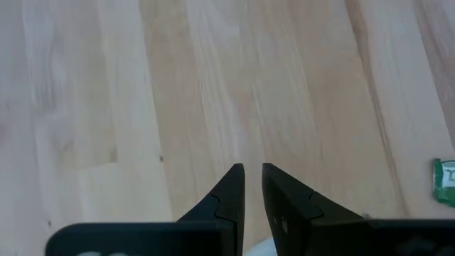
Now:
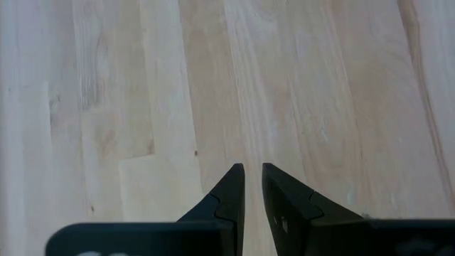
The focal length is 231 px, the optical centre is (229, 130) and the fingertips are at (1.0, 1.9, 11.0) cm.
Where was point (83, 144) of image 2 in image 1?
[38, 150]
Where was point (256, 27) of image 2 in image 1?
[218, 30]
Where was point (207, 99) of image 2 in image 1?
[171, 104]
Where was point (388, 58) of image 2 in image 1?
[341, 62]
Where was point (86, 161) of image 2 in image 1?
[41, 170]
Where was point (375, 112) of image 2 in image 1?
[332, 114]
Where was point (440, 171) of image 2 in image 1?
[389, 167]
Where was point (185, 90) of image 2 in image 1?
[149, 95]
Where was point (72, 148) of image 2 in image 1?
[25, 157]
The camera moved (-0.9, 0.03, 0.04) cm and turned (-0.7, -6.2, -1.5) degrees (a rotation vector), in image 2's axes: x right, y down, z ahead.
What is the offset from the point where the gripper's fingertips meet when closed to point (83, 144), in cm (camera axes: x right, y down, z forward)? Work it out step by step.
Same point in image 1: (38, 150)
Lens distortion: small
Without the rotation = (38, 150) rotated by (0.7, 6.2, 1.5) degrees = (77, 141)
Parallax in x = 77 - 83 = -6 px, too small to triangulate
Estimated depth ≈ 26.0 cm
Right of the camera ≈ -16.6 cm
Down from the camera ≈ 1.5 cm
Offset = (right, down, depth) - fingertips = (-16.6, 1.5, 26.0) - (1.0, 1.9, 11.0) = (-17.6, -0.4, 15.0) cm
Is that point where the fingertips would close? no
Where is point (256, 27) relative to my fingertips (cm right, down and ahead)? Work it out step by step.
Same point in image 1: (218, 30)
Lens distortion: small
Without the rotation = (218, 30) rotated by (0.7, 6.2, 1.5) degrees = (246, 27)
Parallax in x = 246 - 256 = -10 px
Pixels from centre = 246 - 229 = 17 px
Depth = (focal length × move right - pixels from centre × move ahead) / parallax = (231 × (-0.9) - 17 × 0.04) / (-10) = (-207.9 - 0.68) / (-10) = -208.58 / (-10) = 20.9 cm
Right of the camera = (x - centre x) × depth / focal length = (256 - 229) × 20.9 / 231 = 2.4 cm
Down from the camera = (y - centre y) × depth / focal length = (27 - 130) × 20.9 / 231 = -9.3 cm
Offset = (right, down, depth) - fingertips = (2.4, -9.3, 20.9) - (1.0, 1.9, 11.0) = (1.4, -11.2, 9.9) cm
Is that point where the fingertips would close? no
